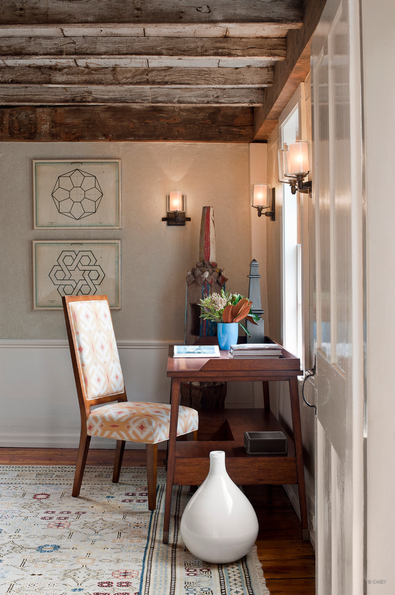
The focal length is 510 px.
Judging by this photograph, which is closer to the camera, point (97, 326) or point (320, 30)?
point (320, 30)

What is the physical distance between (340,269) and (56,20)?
180 centimetres

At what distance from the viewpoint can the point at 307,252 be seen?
2.54m

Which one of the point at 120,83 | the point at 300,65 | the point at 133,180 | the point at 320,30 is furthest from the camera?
the point at 133,180

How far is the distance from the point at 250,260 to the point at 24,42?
202cm

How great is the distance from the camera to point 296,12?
2.23 m

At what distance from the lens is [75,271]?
12.3 feet

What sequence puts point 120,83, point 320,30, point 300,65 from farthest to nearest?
point 120,83 → point 300,65 → point 320,30

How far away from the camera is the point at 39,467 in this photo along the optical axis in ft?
10.9

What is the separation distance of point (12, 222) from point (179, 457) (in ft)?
7.46

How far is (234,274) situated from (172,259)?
47cm

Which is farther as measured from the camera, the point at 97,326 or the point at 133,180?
the point at 133,180

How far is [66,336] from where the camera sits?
12.4 ft

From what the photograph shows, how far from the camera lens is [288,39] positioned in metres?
2.51

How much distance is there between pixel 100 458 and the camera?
11.6 feet

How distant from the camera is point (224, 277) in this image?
3.55 meters

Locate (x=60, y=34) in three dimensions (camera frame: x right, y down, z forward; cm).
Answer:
(-65, -126, 245)

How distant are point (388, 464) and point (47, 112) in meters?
3.44

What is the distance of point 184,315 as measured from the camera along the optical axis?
380 cm

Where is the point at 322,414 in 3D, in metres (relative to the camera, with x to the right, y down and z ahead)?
(0.35, 0.33, 1.42)

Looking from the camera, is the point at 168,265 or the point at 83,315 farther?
the point at 168,265

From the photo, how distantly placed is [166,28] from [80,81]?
90 centimetres

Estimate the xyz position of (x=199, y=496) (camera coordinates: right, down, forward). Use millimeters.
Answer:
(9, 845, 2174)
